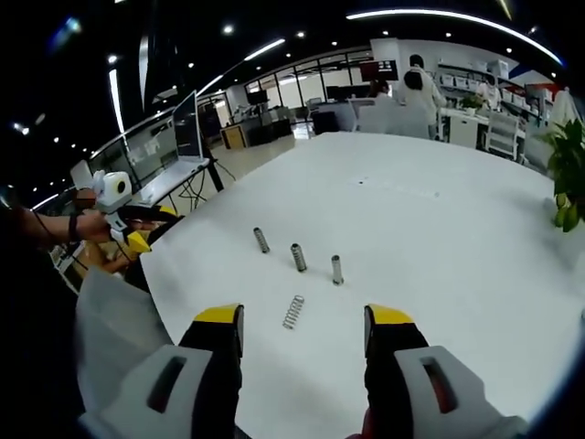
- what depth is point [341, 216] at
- Around 42.7 cm
